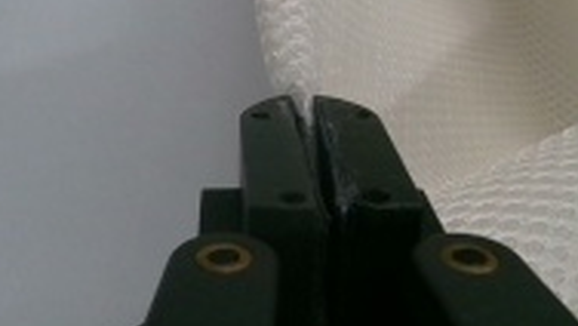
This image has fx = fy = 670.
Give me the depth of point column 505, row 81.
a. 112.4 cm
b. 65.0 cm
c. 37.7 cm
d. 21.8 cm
d
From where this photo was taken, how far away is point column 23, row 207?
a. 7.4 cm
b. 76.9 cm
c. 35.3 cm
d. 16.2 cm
d
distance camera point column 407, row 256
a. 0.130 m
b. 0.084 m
b
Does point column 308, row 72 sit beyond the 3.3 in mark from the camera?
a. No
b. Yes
b
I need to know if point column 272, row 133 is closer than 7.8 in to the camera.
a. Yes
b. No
a
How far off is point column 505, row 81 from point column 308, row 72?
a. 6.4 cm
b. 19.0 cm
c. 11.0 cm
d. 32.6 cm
c
